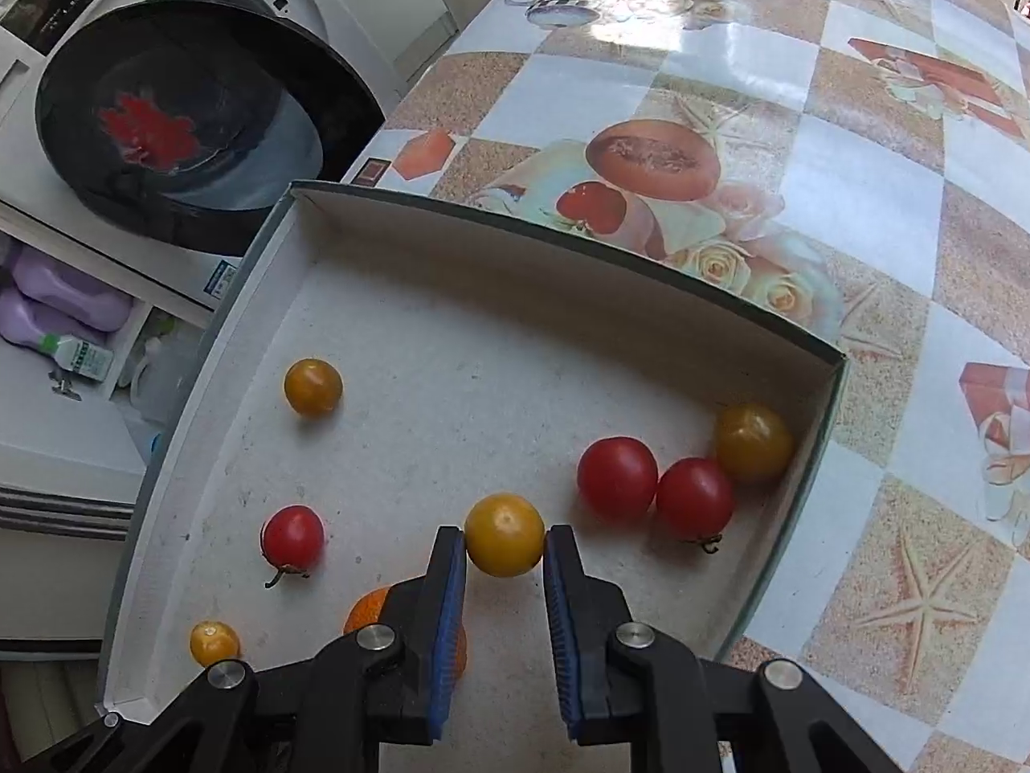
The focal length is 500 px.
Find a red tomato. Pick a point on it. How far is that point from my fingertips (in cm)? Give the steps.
Where the fingertips would meet: pixel (505, 555), depth ≈ 12.9 cm
Red tomato: pixel (618, 473), depth ≈ 12.4 cm
Forward = object depth − fingertip depth = 12.4 − 12.9 = -0.5 cm
Right of the fingertips ≈ 2.9 cm
Down from the fingertips ≈ -2.3 cm
Straight-line distance = √(forward² + right² + down²) = √((-0.5)² + 2.9² + (-2.3)²) = 3.7 cm
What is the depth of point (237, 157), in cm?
61.0
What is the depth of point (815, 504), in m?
0.12
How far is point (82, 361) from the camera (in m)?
0.64
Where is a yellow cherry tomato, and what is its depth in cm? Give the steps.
Position in the image: (502, 528)
Opposite edges: (496, 493), (513, 575)
Size in pixels = √((513 − 496)² + (575 − 493)²) = 84 px
Physical size ≈ 2.2 cm
Distance from the camera = focal length × physical size / size in pixels = 500 × 2.2 / 84 = 13.1 cm
